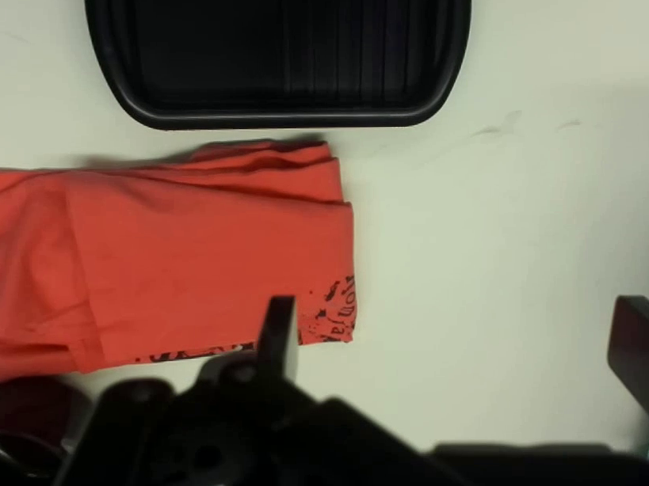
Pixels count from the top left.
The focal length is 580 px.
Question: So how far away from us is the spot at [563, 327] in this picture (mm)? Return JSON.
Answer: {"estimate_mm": 531}

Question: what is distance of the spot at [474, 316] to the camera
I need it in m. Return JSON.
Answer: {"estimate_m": 0.517}

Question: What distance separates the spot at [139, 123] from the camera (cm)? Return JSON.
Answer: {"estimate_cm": 43.5}

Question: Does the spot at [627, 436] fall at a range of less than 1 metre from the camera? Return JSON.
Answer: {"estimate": true}

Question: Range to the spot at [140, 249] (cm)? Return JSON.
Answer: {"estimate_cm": 43.9}

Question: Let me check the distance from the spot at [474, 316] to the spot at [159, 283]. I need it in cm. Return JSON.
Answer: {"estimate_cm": 27.2}

